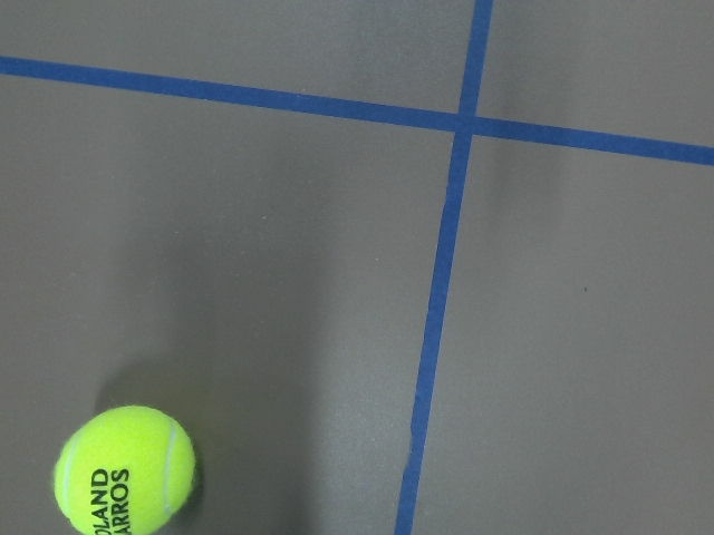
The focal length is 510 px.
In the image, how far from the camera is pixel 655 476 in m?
0.308

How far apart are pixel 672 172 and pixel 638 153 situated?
0.022 metres

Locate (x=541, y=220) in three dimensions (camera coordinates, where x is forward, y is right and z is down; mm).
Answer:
(296, 106, -26)

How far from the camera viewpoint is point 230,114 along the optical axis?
0.972ft

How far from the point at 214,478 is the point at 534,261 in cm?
23.3

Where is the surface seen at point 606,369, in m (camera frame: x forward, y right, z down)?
(0.303, 0.147, 0.061)

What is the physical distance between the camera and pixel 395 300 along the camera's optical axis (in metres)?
0.303

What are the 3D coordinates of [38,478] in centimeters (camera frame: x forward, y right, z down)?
(31.8, -19.8, 13.3)

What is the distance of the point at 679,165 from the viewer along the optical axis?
0.292m

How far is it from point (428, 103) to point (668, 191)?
14.6cm

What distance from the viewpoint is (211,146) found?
0.298m

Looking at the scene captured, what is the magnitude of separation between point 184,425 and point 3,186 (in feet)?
0.584

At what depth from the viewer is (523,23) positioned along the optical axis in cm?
28.8

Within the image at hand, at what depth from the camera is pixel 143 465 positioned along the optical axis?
0.258 m

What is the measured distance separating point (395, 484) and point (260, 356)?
113mm

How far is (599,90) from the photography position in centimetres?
29.0

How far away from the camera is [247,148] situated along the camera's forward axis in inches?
11.72

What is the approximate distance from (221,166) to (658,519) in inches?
13.27
